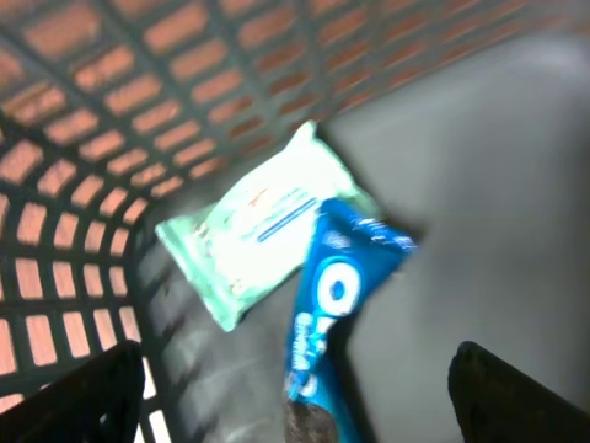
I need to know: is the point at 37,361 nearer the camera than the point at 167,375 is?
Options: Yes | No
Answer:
Yes
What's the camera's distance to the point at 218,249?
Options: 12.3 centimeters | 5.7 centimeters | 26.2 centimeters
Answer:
26.2 centimeters
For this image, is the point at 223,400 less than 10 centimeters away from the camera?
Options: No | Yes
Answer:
No
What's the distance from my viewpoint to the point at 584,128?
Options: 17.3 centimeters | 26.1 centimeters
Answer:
26.1 centimeters
